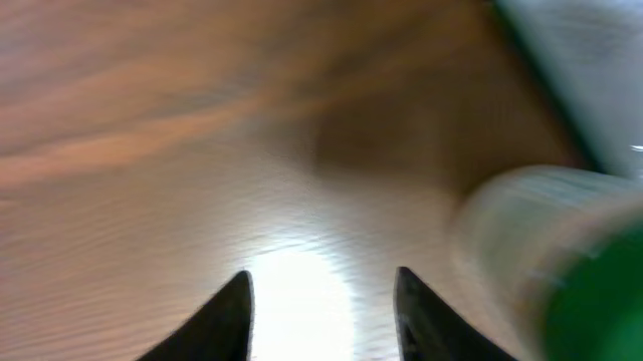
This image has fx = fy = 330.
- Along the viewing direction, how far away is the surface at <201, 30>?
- The surface at <201, 30> sits about 139 millimeters away.
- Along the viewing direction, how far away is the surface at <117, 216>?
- The surface at <117, 216> sits about 160 millimeters away.
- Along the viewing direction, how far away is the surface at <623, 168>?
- The surface at <623, 168> sits about 126 millimeters away.
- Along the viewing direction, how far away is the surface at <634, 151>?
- The surface at <634, 151> sits about 123 millimeters away.
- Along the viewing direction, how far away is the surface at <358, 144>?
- The surface at <358, 144> sits about 140 millimeters away.
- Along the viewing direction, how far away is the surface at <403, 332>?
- The surface at <403, 332> sits about 80 millimeters away.
